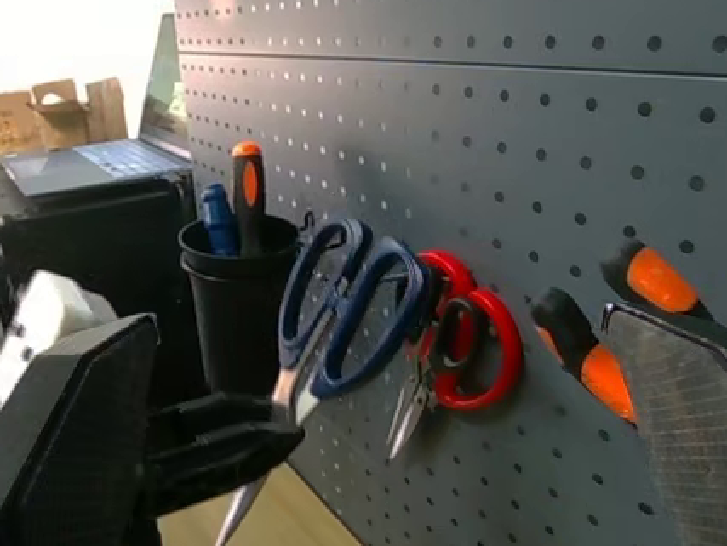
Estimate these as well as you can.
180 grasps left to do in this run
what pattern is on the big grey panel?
It has rows of small round holes.
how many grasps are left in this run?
180 grasps
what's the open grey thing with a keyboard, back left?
a laptop
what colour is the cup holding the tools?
black
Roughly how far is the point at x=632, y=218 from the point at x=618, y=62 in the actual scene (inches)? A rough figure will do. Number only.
2
